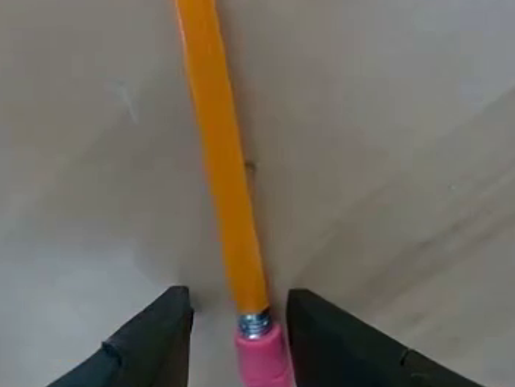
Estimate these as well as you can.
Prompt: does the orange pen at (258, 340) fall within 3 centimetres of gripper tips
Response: yes

